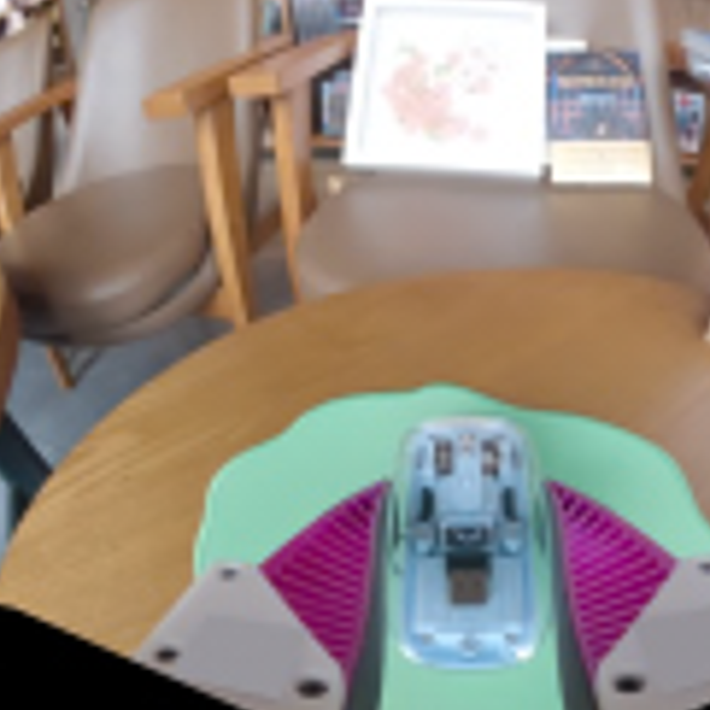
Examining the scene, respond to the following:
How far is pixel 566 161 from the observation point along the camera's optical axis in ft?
2.131

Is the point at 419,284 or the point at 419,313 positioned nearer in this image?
the point at 419,313

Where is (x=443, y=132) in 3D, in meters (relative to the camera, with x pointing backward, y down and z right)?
(-0.702, -0.329, 0.121)

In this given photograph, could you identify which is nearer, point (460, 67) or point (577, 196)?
point (577, 196)

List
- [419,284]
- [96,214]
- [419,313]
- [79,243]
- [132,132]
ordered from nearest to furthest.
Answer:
1. [419,313]
2. [419,284]
3. [79,243]
4. [96,214]
5. [132,132]

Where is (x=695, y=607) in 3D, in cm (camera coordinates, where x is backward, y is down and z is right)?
(-7.5, 5.3, 6.2)

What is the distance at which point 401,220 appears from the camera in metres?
0.614

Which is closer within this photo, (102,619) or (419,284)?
(102,619)

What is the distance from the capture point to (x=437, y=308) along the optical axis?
0.343m

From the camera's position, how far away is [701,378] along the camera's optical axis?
0.848 feet

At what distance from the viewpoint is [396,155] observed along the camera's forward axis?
726 mm

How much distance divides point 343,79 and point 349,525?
6.324 feet

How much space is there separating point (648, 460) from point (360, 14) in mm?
1738

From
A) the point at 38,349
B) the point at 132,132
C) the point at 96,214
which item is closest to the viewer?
the point at 96,214

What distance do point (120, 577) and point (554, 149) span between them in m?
0.719

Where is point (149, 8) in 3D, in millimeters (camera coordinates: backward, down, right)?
(-817, -674, -476)

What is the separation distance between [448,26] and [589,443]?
689 mm

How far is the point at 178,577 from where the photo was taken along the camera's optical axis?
226 mm

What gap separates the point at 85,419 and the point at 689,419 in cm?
119.3

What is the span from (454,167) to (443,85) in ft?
0.436

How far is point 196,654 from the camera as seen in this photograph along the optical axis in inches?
3.12

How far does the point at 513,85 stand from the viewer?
0.659 metres

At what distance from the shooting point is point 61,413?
110.2cm
